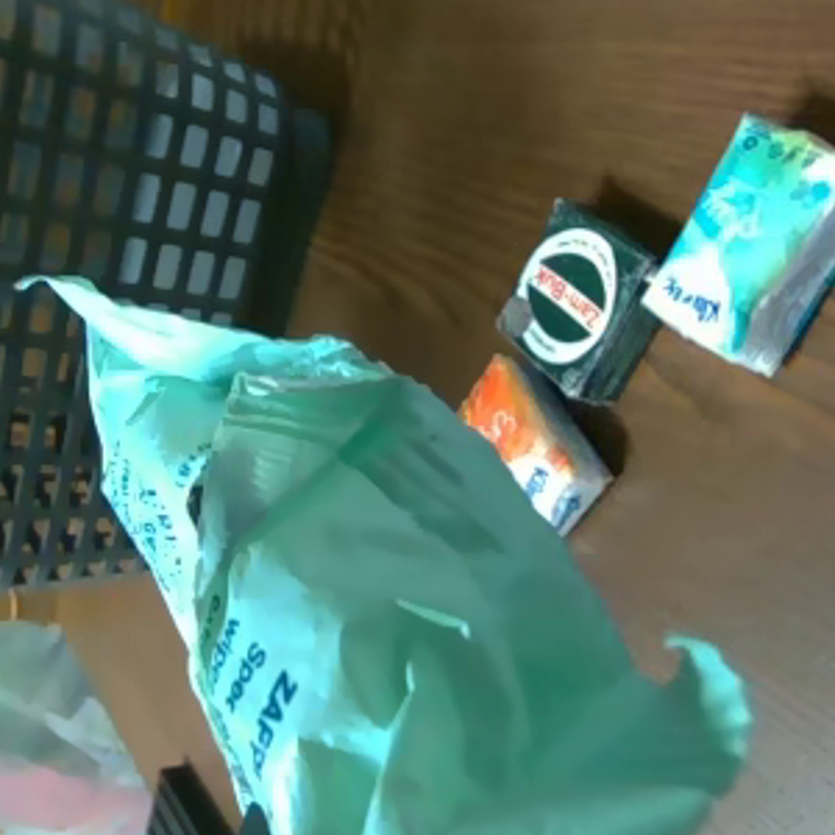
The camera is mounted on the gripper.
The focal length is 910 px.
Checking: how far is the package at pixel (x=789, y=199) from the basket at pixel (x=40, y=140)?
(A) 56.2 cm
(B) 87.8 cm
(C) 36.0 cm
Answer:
C
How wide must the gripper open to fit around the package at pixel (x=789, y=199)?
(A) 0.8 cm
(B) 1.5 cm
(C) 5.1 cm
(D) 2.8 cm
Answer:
C
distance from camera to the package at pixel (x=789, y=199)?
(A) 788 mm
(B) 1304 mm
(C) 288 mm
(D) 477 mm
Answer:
C
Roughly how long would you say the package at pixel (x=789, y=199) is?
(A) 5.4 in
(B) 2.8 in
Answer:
B
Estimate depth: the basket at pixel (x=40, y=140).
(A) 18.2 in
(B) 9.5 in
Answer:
A
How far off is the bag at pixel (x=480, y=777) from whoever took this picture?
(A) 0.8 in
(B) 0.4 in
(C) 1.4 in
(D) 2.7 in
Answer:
D
